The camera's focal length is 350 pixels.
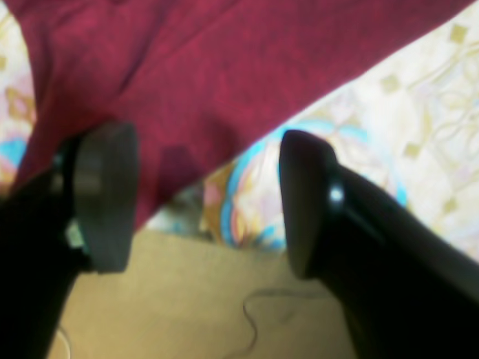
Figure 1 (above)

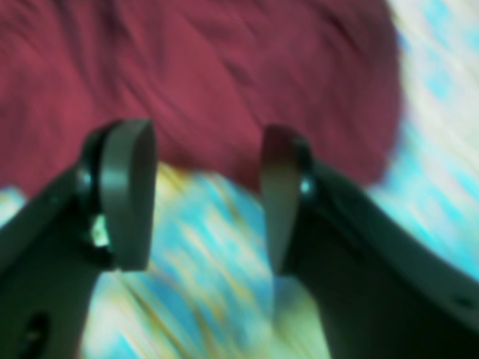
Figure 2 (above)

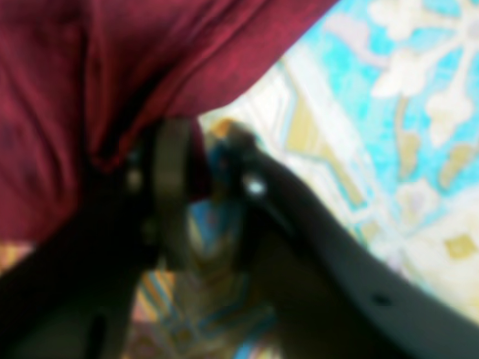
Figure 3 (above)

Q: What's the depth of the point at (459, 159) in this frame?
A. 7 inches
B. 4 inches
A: B
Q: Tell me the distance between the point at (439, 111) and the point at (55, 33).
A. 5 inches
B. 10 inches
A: A
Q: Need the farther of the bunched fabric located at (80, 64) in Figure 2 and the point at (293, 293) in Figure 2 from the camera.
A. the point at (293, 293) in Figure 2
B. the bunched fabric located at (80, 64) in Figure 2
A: B
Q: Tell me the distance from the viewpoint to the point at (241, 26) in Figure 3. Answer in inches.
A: 4 inches
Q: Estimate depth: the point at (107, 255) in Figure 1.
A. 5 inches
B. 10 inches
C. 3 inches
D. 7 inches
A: C
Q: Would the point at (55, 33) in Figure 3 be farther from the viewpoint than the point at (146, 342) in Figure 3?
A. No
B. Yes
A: A
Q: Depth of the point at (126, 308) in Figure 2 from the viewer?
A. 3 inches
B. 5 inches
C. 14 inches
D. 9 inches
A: D
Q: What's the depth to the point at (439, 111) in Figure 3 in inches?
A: 4 inches
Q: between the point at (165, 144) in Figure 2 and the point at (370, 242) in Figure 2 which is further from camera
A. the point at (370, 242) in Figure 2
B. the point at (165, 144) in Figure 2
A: B
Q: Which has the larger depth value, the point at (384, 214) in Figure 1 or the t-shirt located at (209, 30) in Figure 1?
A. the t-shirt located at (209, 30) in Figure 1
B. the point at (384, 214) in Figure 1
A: A
